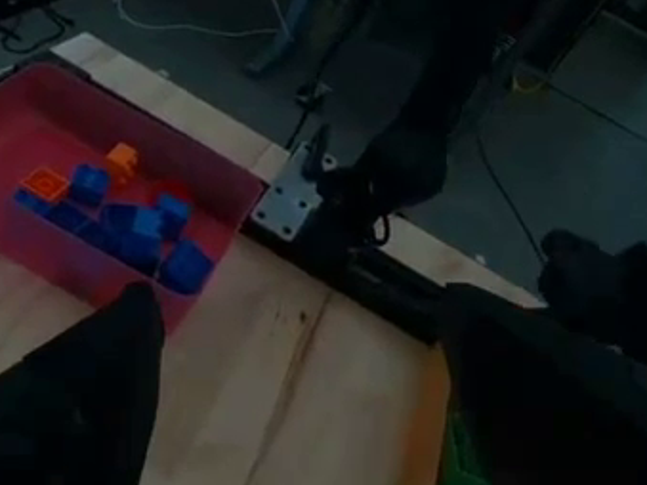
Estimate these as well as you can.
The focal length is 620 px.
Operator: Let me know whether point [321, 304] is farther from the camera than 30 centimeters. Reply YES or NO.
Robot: YES
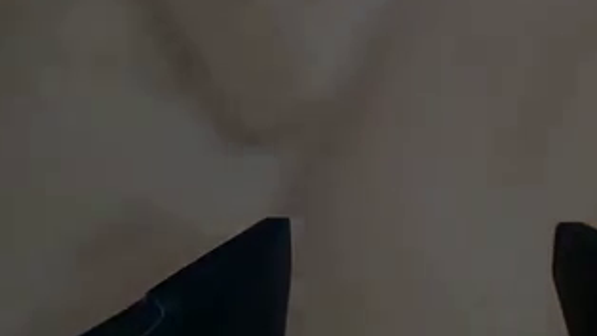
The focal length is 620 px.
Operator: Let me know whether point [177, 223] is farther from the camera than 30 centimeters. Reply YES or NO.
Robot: NO
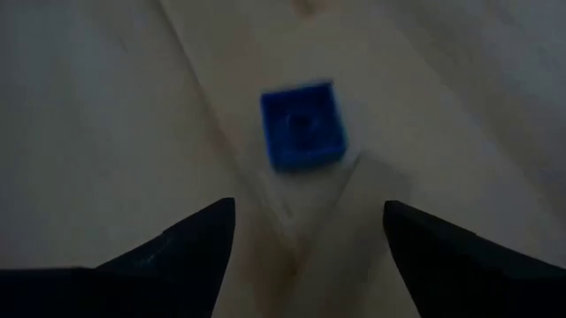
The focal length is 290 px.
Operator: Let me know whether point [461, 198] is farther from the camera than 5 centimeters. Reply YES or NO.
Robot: YES
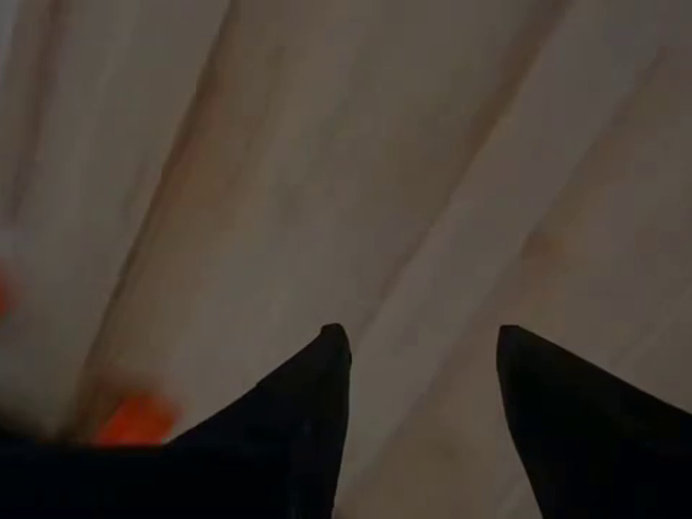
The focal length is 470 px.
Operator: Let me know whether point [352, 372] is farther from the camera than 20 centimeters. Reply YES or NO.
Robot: YES
